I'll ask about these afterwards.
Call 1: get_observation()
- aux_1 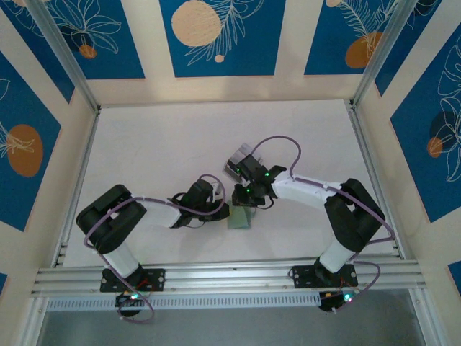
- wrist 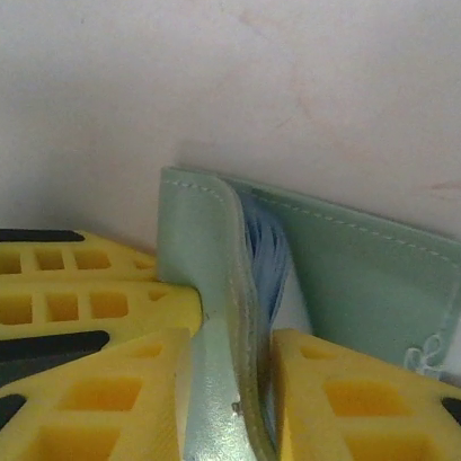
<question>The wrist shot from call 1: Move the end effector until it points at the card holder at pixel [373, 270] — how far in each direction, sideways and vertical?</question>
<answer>37 millimetres right, 2 millimetres up</answer>
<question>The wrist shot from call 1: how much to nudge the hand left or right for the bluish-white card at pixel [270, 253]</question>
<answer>10 millimetres right</answer>
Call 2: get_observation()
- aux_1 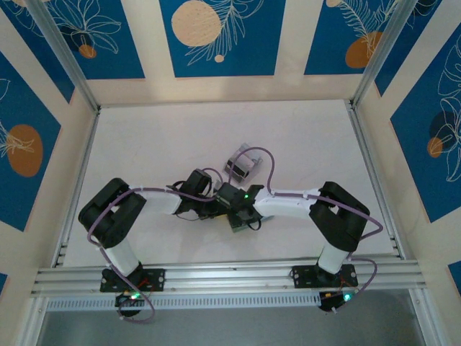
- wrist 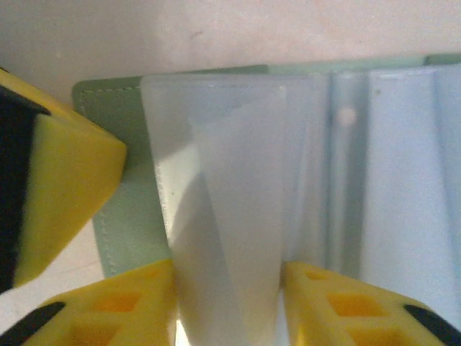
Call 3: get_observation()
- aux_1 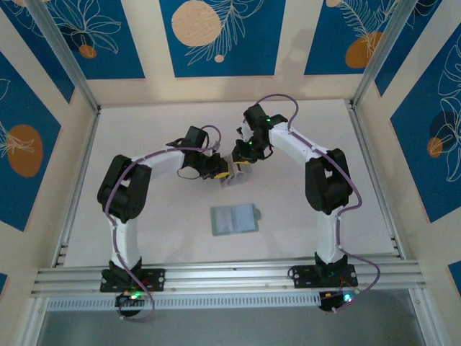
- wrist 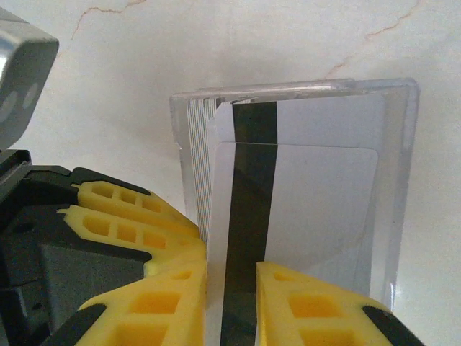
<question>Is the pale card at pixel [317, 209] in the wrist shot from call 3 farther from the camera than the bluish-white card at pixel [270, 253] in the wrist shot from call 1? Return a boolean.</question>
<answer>false</answer>
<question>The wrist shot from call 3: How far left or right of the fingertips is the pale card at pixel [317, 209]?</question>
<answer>25 millimetres right</answer>
